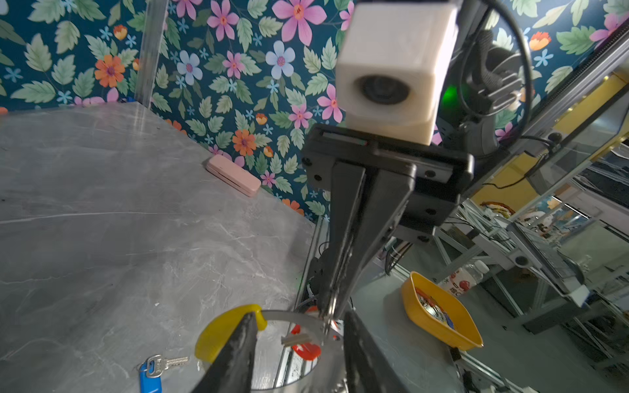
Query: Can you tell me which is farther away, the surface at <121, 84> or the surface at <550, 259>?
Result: surface at <121, 84>
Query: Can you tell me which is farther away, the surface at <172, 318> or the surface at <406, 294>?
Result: surface at <406, 294>
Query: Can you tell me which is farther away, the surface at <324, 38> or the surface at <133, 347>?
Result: surface at <324, 38>
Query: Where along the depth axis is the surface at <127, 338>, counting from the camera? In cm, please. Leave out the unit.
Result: 31.3
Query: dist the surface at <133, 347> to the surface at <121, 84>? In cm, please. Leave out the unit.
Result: 71.9
